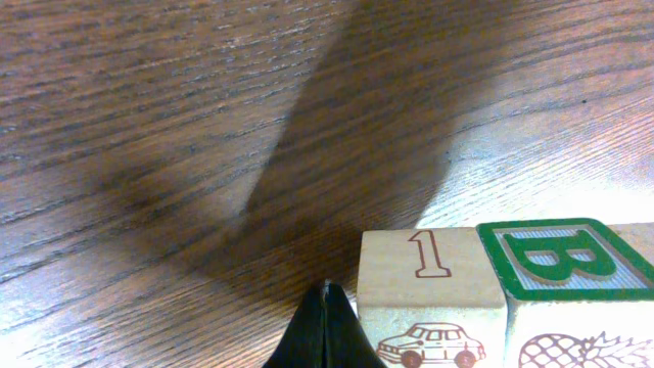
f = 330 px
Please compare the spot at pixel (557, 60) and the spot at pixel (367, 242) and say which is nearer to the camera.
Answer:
Pretty sure it's the spot at pixel (367, 242).
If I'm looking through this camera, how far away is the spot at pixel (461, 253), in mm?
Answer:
It's 80 mm away.
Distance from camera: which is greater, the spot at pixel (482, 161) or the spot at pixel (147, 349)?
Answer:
The spot at pixel (482, 161), by depth.
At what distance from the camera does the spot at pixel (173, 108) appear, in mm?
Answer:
Close to 64 mm.
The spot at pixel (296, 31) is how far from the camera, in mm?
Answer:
71 mm or so.
